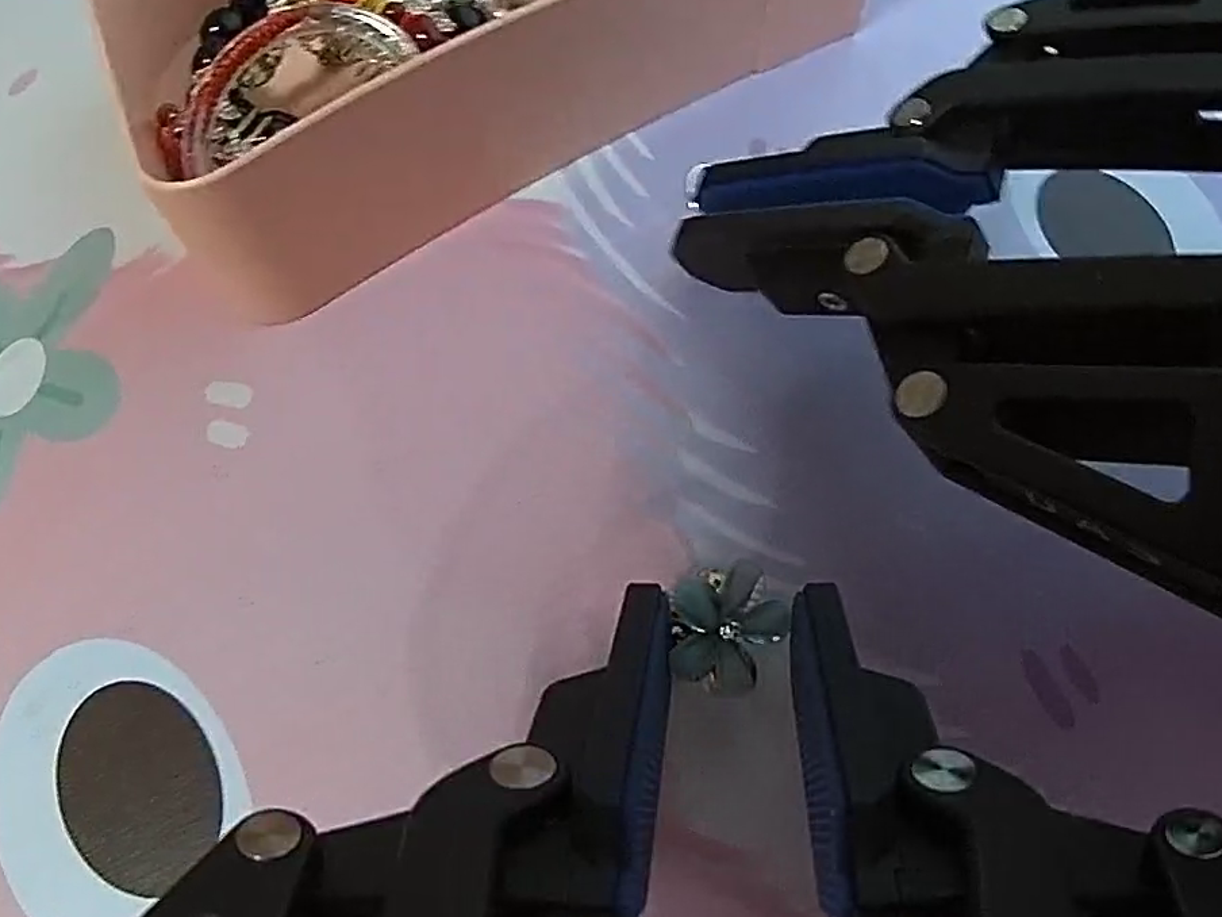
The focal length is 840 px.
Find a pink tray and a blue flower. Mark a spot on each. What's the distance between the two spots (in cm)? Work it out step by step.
Pink tray: pixel (417, 153), depth: about 14.9 cm
Blue flower: pixel (723, 622), depth: about 13.5 cm
Difference in the image plane: about 10.3 cm
Depth difference = 14.9 - 13.5 = 1.4 cm
Total distance = sqrt(difference in the image plane^2 + depth difference^2) = sqrt(10.3^2 + 1.4^2) = 10.4 cm
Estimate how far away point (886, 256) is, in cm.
12.3
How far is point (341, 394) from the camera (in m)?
0.15
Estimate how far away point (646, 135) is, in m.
0.19
